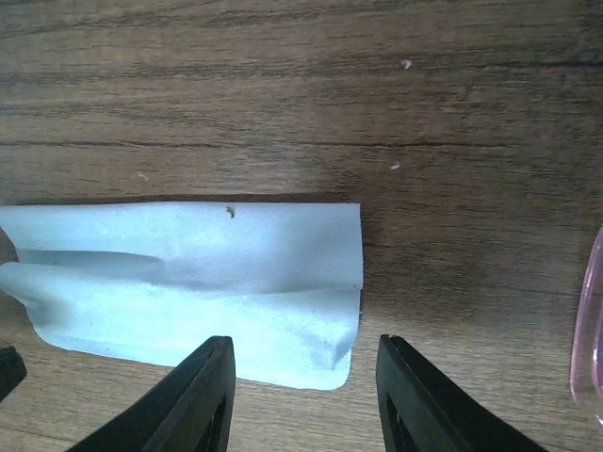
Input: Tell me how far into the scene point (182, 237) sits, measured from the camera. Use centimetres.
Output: 13 cm
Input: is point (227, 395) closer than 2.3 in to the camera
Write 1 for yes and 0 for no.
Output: 0
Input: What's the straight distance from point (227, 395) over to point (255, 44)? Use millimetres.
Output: 99 mm
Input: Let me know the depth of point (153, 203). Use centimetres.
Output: 13 cm
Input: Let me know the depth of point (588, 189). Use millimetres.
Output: 97 mm
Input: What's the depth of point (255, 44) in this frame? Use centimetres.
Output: 11 cm
